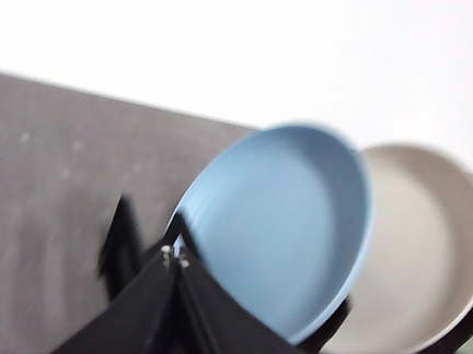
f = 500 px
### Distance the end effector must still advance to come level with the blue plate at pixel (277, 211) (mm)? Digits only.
273

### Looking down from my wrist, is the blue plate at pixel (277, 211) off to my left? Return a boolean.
False

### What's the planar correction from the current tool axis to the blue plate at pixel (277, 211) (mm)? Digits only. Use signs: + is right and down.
[89, 118]

